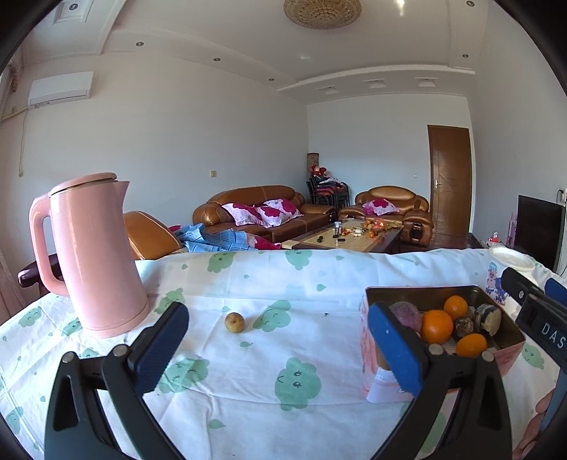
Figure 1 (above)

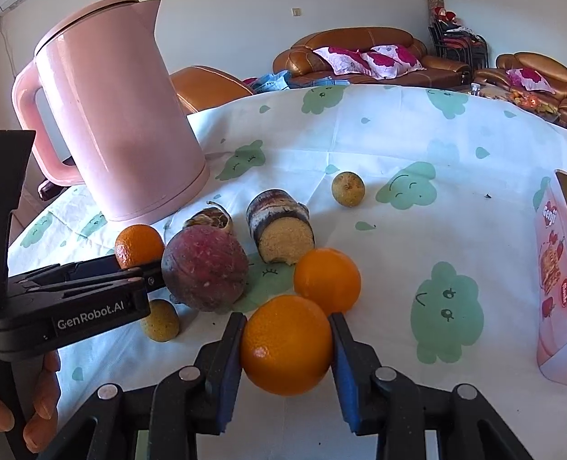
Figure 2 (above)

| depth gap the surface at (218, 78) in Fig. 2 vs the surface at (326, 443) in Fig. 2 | 102 cm |
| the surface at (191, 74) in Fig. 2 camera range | 114 cm |
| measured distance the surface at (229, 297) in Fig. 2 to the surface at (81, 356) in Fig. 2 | 13 cm |
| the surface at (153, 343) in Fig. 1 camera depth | 7 cm |
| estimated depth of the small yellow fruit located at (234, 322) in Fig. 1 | 26 cm |
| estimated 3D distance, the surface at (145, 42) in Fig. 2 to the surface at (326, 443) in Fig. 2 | 33 cm |
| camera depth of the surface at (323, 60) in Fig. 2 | 206 cm |
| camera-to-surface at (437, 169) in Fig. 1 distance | 311 cm |
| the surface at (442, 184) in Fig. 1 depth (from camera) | 313 cm |
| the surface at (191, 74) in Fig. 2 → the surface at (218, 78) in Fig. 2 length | 15 cm |
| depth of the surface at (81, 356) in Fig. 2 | 15 cm |
